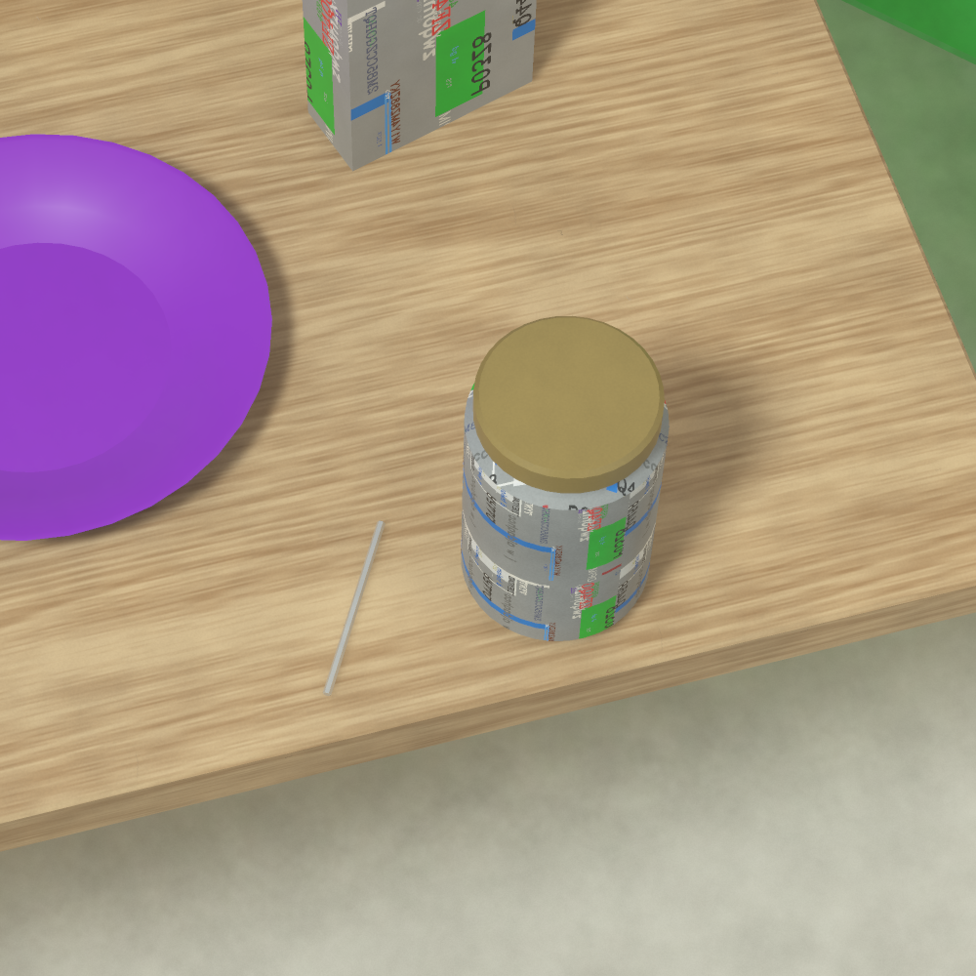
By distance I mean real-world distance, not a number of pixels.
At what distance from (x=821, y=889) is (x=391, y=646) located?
73.4 cm

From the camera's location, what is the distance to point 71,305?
1.25 meters

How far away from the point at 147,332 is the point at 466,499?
19.1 cm

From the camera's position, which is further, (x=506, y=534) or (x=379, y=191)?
(x=379, y=191)

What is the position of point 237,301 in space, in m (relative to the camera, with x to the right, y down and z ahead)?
(-0.106, -0.079, 1.234)

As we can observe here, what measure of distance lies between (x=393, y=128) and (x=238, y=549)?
212mm

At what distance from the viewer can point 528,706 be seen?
1.18 metres

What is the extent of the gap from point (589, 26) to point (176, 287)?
0.772ft

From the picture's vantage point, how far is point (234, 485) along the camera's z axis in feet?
3.97

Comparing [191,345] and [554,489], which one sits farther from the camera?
[191,345]

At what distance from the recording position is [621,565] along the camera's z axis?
1.13m

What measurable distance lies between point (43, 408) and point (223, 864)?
0.67m

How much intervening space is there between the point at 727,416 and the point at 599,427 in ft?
0.56

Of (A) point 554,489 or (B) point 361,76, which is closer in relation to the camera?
(A) point 554,489

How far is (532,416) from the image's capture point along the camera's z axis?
1.07m

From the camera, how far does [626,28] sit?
1.33m

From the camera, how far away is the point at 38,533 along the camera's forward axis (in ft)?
3.84

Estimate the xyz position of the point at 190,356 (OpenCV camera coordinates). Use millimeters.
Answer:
(-126, -56, 1233)

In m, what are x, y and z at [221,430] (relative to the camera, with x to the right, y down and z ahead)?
(-0.110, -0.023, 1.198)

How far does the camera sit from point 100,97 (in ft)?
4.30

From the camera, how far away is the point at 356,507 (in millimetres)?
1207
